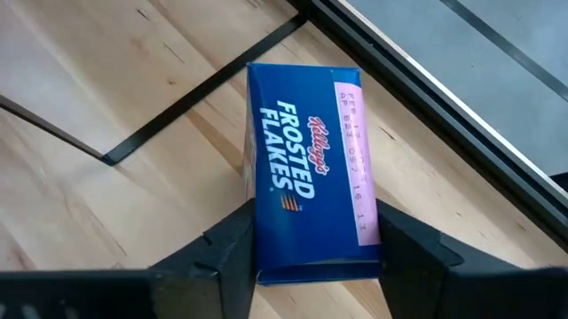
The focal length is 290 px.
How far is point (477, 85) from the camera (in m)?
1.153
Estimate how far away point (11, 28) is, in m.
0.230
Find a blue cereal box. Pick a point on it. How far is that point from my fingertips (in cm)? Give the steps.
Where the fingertips would meet: pixel (317, 208), depth: about 10.9 cm
Blue cereal box: pixel (308, 177), depth: about 8.5 cm
Ahead = object depth - fingertip depth = 8.5 - 10.9 = -2.4 cm
Right of the fingertips: about -0.5 cm
Down from the fingertips: about -1.3 cm
Total distance = sqrt(ahead^2 + right^2 + down^2) = sqrt((-2.4)^2 + (-0.5)^2 + (-1.3)^2) = 2.8 cm
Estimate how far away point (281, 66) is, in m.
0.098
